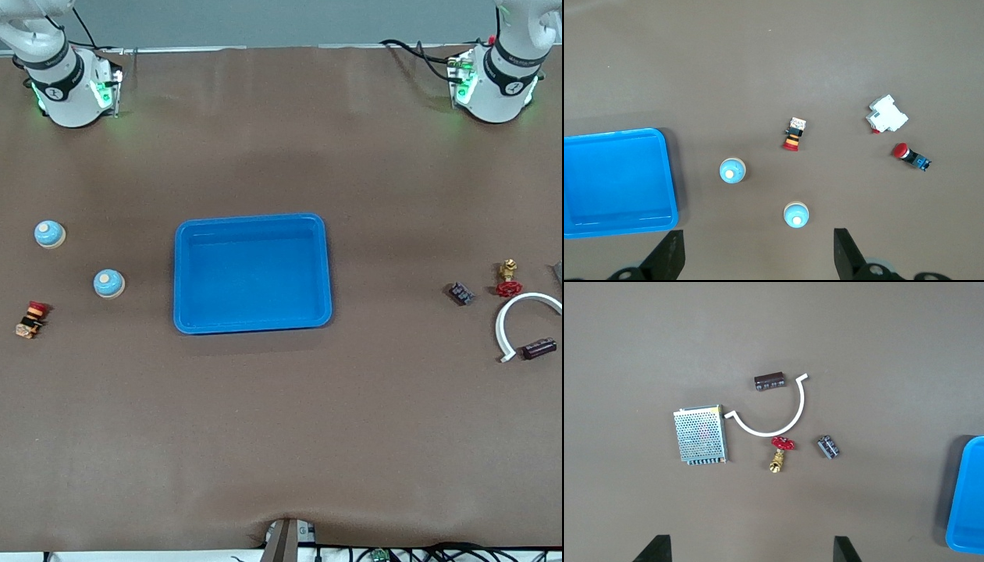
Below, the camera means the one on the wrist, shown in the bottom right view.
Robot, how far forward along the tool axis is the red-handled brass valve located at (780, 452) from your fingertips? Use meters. Approximately 0.448 m
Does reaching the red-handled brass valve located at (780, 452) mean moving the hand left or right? Right
